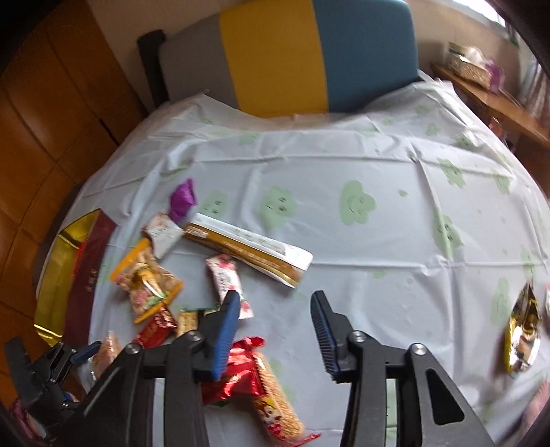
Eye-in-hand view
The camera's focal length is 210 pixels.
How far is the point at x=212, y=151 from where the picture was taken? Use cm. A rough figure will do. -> 36 centimeters
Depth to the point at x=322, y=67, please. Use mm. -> 569 millimeters
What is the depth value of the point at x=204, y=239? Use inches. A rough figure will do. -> 10 inches
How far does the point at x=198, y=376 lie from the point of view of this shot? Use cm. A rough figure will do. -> 6 centimeters
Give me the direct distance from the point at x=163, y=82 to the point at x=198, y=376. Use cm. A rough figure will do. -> 127 centimeters
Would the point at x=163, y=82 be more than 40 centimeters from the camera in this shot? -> Yes
